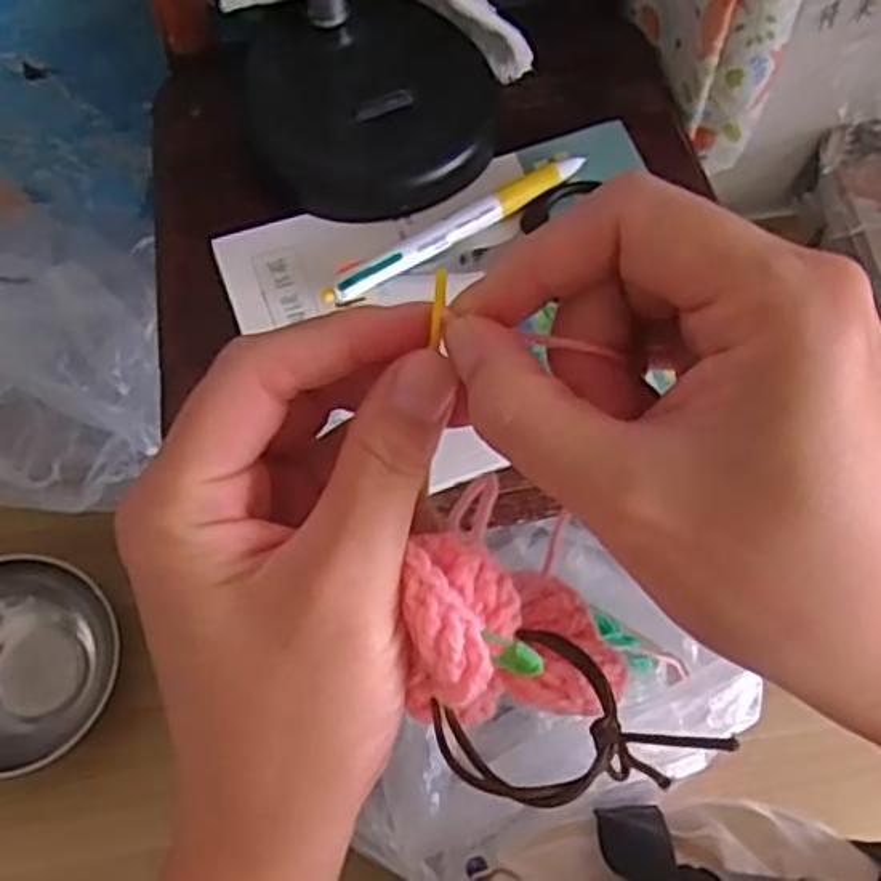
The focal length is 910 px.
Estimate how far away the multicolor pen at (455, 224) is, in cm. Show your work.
Opposite edges: (325, 301), (585, 159)
Physical size across the view ≈ 13.7 cm
Size in pixels = sqrt((585 - 325)^2 + (301 - 159)^2) = 296 px
Distance from the camera = focal length * physical size / size in pixels = 910 * 13.7 / 296 = 42.1 cm
